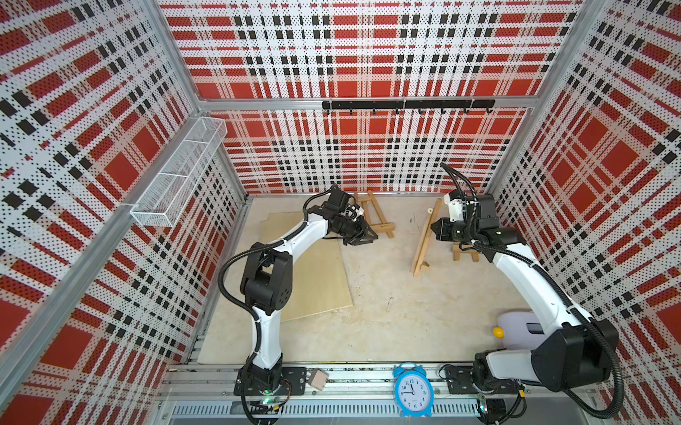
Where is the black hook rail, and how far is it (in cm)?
(350, 104), 89.8 cm
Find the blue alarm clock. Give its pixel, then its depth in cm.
(415, 395), 70.3 cm
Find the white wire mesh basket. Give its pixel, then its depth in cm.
(159, 203), 69.5 cm
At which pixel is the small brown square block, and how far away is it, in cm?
(317, 379), 73.7 cm
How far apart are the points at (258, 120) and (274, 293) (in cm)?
71.9
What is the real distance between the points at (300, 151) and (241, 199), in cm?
39.6
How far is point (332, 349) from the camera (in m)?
0.818
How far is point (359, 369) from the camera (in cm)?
78.1
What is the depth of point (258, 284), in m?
0.538
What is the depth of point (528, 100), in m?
0.912
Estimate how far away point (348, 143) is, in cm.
107.7
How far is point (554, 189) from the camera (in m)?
0.871
